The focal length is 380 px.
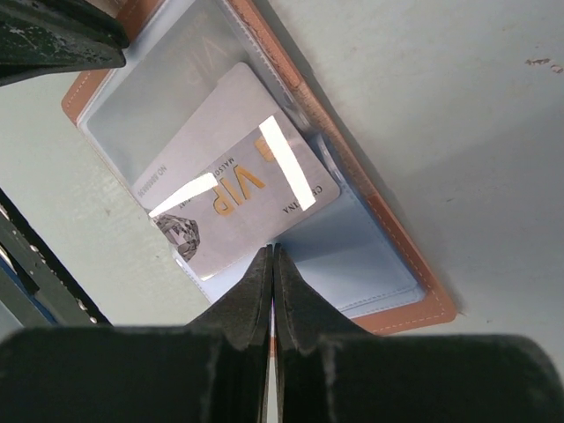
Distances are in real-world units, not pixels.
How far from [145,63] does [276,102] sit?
55 mm

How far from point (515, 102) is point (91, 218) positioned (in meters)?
0.210

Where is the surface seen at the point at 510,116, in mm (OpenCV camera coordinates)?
(62, -26, 103)

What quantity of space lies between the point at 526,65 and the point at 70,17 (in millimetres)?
133

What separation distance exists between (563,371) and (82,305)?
286 millimetres

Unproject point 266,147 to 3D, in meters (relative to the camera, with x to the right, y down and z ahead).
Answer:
(-0.005, -0.022, 0.131)

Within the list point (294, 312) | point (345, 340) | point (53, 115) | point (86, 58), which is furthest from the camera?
point (53, 115)

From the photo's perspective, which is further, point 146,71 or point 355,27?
point 146,71

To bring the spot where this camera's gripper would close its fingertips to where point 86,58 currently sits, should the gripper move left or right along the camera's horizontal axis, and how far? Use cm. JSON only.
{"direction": "left", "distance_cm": 6.3}

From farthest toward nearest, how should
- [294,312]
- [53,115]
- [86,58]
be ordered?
1. [53,115]
2. [86,58]
3. [294,312]

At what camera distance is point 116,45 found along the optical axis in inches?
5.06

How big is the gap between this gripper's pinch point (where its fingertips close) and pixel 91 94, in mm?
103

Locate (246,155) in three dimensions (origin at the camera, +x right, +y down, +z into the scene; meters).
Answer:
(-0.013, -0.020, 0.136)

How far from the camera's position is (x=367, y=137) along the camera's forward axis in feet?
0.403

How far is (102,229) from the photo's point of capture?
0.217 m

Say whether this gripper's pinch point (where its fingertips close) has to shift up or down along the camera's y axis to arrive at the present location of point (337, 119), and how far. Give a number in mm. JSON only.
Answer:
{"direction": "up", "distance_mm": 47}

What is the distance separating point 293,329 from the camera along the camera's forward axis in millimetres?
73

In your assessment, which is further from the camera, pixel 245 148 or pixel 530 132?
pixel 245 148

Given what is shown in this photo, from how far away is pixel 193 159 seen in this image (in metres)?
0.148

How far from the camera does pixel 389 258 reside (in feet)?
0.443

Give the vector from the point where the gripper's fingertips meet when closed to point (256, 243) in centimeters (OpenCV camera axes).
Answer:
(-0.6, -0.4, 0.2)

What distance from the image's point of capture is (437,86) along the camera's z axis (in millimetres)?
107

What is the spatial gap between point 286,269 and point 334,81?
0.197 ft

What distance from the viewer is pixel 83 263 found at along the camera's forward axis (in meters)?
0.247

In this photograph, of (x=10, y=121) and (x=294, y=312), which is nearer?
(x=294, y=312)

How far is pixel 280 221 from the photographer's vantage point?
0.142 meters
